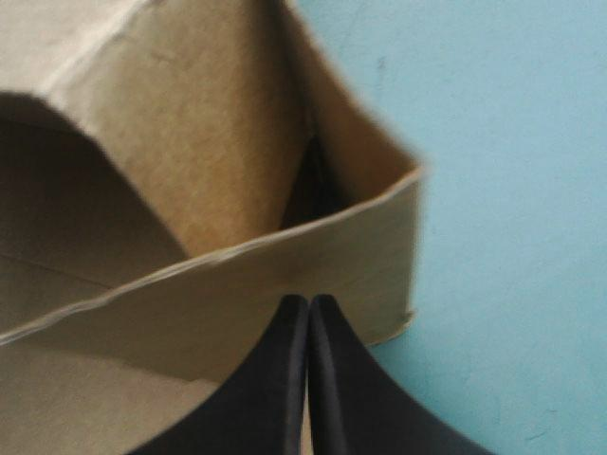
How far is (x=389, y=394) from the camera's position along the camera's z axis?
7.6 cm

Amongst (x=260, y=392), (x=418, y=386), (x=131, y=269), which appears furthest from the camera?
(x=131, y=269)

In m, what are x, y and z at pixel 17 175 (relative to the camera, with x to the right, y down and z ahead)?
(-0.208, -0.022, 0.345)

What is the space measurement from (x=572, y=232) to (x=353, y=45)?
183 millimetres

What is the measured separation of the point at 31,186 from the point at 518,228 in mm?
325

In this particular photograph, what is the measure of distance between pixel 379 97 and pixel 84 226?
0.710 ft

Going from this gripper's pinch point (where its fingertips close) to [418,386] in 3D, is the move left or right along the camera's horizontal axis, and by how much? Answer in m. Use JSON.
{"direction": "right", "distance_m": 0.059}

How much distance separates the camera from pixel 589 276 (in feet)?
0.821

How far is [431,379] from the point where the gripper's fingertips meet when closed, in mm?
152

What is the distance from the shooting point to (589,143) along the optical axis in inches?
10.85

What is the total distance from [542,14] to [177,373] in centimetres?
31.6

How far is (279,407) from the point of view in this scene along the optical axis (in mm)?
71

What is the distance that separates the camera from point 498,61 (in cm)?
30.5

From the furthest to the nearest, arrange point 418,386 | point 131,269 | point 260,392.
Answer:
point 131,269
point 418,386
point 260,392

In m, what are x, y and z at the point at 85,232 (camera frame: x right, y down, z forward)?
(-0.146, 0.018, 0.317)

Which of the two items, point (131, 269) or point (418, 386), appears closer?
point (418, 386)

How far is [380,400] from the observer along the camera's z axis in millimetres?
74

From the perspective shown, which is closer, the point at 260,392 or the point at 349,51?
the point at 260,392

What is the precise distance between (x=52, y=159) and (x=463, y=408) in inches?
12.38

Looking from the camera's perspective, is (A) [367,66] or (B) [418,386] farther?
(A) [367,66]

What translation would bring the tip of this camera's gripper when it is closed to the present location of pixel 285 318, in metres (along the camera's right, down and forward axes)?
(-0.005, -0.007, -0.020)

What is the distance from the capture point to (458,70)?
0.307 meters

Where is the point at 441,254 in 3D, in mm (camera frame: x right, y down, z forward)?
(79, 28, 267)

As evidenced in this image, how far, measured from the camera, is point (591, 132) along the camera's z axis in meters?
0.278

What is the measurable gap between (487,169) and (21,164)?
324 millimetres

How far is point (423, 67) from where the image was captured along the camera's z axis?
312mm

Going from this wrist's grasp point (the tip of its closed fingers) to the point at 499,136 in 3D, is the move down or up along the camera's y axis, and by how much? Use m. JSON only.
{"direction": "up", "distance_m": 0.074}
